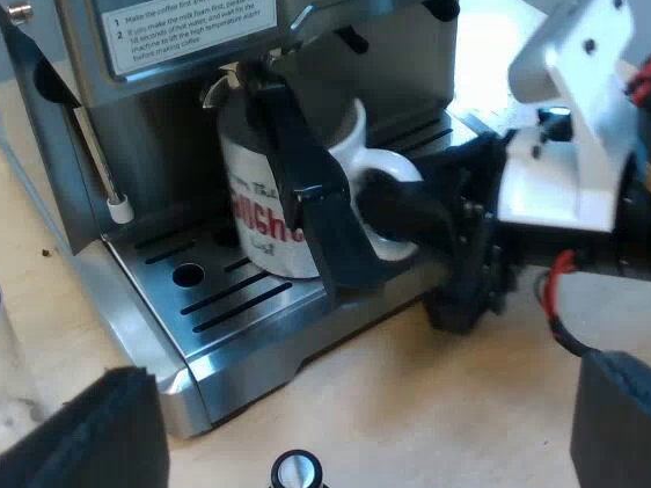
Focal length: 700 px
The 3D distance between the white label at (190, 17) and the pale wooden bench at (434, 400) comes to 281 millimetres.
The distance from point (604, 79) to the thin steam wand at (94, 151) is 262 millimetres.
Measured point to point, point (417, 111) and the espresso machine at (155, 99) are 227 millimetres apart.
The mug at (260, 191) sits 379 millimetres from the camera.
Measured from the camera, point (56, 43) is 256 millimetres away.
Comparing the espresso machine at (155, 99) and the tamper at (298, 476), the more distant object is the espresso machine.
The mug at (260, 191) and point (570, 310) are 250 millimetres apart.
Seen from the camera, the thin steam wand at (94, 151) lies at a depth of 391 millimetres.
